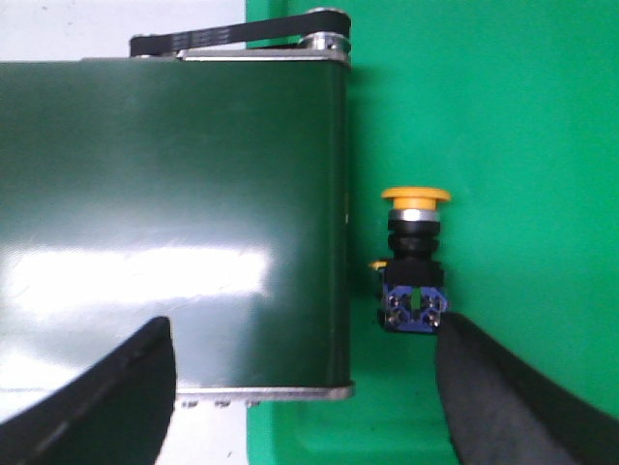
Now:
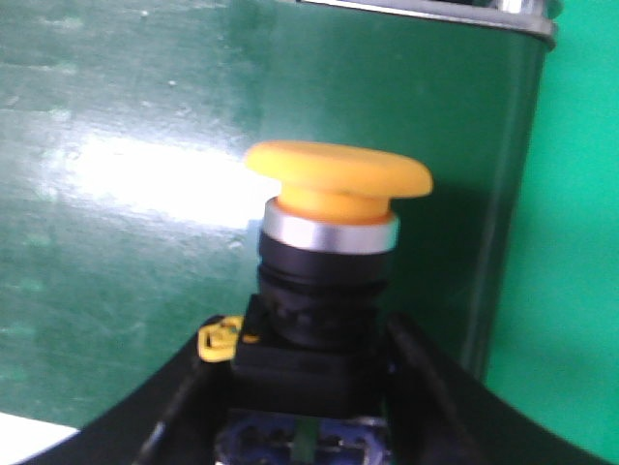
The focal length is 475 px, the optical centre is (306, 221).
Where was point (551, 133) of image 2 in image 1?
[386, 132]
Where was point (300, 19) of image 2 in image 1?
[180, 72]
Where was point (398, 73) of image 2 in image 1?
[251, 96]
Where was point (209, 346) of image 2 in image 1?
moved
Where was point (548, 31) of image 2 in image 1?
[343, 58]
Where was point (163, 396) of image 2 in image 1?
on the gripper
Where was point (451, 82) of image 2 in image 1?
[286, 98]
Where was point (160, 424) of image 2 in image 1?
on the gripper
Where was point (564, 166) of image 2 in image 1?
[399, 153]
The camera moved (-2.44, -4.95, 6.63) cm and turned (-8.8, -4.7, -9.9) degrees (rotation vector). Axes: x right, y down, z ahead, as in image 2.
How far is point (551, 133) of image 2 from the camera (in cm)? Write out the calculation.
Same point in image 1: (386, 132)
Lens distortion: small
With the camera's turn undone = (386, 132) rotated by (8.8, 4.7, 9.9) degrees = (452, 71)
Parallax in x = 452 − 551 = -99 px
Pixels from centre = 452 − 306 = 146 px
Depth = (focal length × move right − pixels from centre × move ahead) ÷ parallax = (475 × (-2.44) − 146 × 6.63) ÷ (-99) = (-1159 − 967.98) ÷ (-99) = -2126.98 ÷ (-99) = 21.5 cm
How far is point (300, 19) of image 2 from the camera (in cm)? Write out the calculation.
Same point in image 1: (180, 72)
Lens distortion: small
With the camera's turn undone = (180, 72) rotated by (8.8, 4.7, 9.9) degrees = (249, -27)
Parallax in x = 249 − 300 = -51 px
Pixels from centre = 249 − 306 = -57 px
Depth = (focal length × move right − pixels from centre × move ahead) ÷ parallax = (475 × (-2.44) − (-57) × 6.63) ÷ (-51) = (-1159 − (-377.91)) ÷ (-51) = -781.09 ÷ (-51) = 15.3 cm
